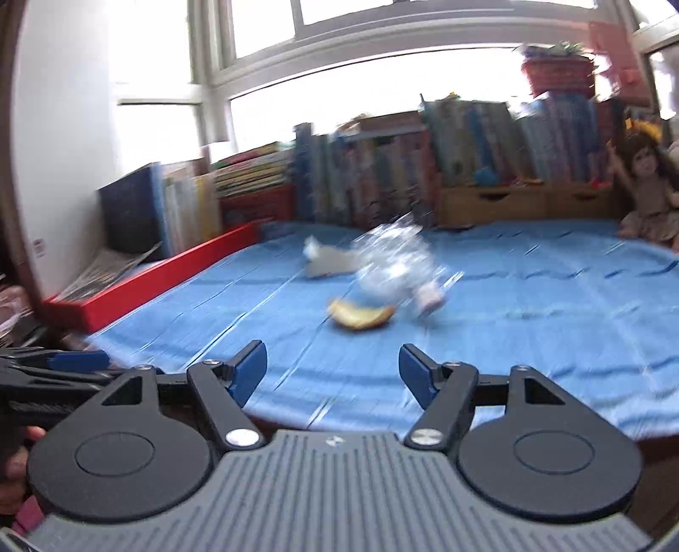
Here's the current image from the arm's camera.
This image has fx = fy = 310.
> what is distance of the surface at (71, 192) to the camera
The surface at (71, 192) sits 565 mm from the camera.
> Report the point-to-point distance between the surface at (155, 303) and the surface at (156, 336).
The surface at (156, 336) lies at a distance from the surface at (155, 303) of about 139 mm.
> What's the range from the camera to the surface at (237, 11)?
In this image, the depth of the surface at (237, 11) is roughly 912 mm.
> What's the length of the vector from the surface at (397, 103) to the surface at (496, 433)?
The direct distance between the surface at (397, 103) and the surface at (496, 433) works out to 988 mm.
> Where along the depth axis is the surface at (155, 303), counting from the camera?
The surface at (155, 303) has a depth from the camera of 492 mm.
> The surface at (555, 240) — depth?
The distance between the lens and the surface at (555, 240) is 487 mm.
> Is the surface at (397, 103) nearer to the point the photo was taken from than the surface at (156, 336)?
No
